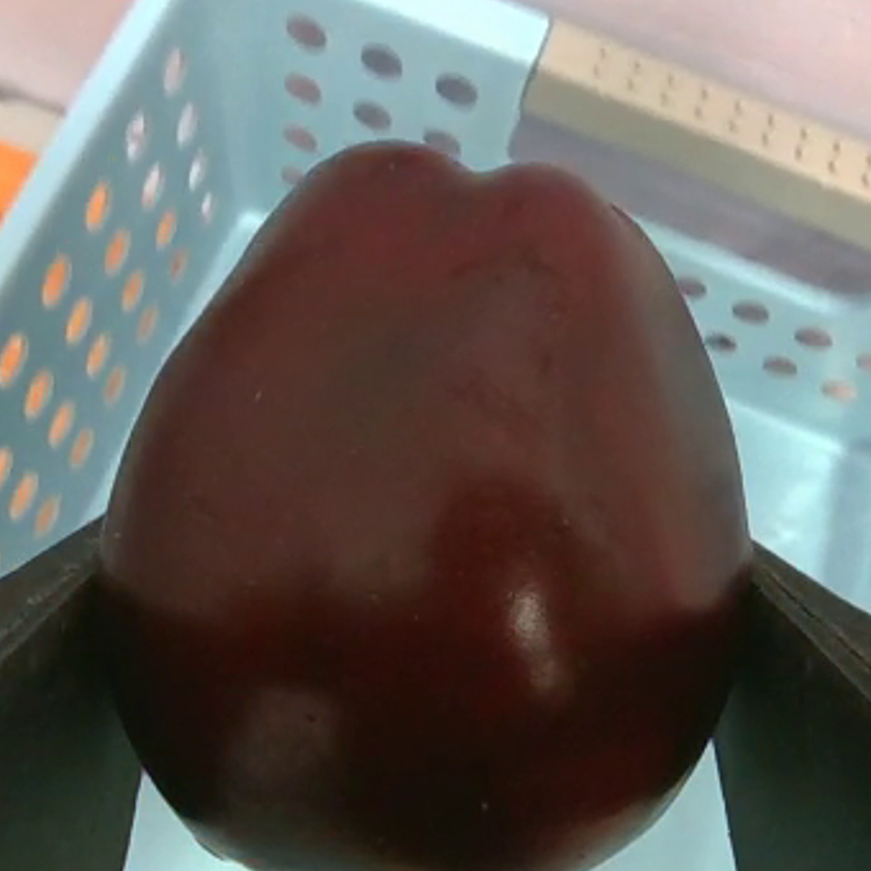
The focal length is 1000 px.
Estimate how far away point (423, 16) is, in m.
0.17
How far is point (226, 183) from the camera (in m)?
0.22
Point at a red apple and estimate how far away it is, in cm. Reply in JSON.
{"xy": [423, 529], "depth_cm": 9.0}
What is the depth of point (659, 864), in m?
0.21
